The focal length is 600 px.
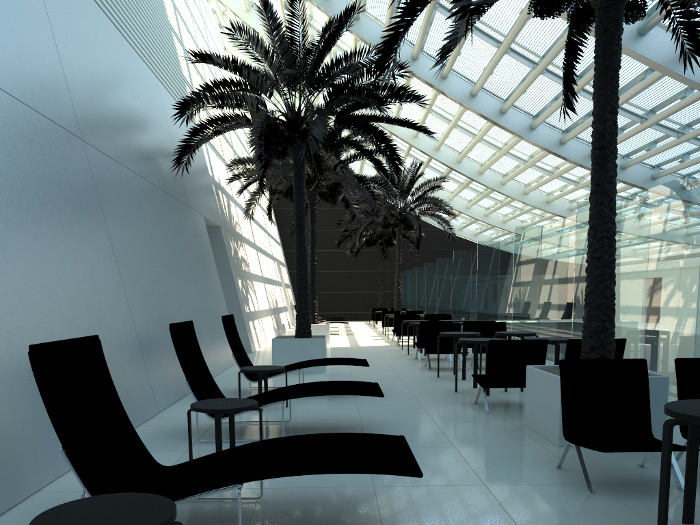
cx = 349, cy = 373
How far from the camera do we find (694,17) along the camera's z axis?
269 inches

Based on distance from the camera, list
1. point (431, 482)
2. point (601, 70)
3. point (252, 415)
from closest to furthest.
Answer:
point (431, 482), point (601, 70), point (252, 415)

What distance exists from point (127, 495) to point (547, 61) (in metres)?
13.9

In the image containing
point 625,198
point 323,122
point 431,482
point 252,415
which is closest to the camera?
point 431,482

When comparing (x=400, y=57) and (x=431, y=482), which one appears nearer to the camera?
(x=431, y=482)

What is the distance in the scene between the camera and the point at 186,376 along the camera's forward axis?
5.68 meters

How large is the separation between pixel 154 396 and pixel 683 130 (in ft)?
45.2

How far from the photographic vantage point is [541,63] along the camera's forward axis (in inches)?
529

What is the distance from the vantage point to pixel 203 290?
11.3 m

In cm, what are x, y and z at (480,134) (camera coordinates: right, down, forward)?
(419, -766, 1908)

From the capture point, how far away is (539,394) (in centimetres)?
600

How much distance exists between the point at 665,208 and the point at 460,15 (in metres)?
3.56

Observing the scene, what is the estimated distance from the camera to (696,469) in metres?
3.57

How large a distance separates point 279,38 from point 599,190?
6.73 metres

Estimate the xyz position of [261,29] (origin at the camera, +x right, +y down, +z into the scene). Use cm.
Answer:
(-328, -1272, 2206)

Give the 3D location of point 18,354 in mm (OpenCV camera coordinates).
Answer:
(-2498, -143, 4486)

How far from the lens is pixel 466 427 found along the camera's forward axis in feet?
20.8

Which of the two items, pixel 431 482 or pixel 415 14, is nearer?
pixel 431 482

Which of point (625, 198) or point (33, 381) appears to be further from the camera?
point (625, 198)

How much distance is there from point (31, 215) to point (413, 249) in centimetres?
2817

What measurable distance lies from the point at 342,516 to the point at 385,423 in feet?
9.37

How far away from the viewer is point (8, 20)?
18.5ft

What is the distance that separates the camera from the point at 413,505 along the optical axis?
398cm
